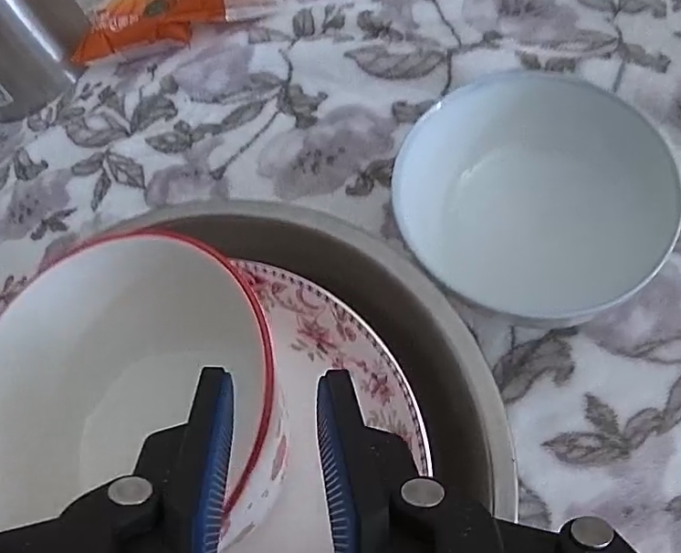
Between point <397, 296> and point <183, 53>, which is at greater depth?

point <183, 53>

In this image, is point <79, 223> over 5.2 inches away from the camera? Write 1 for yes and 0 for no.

1

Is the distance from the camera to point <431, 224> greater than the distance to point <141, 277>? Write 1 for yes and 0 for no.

1

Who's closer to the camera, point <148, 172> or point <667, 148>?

point <667, 148>

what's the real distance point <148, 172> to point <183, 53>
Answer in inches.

4.5 inches

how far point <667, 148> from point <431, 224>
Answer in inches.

4.0 inches

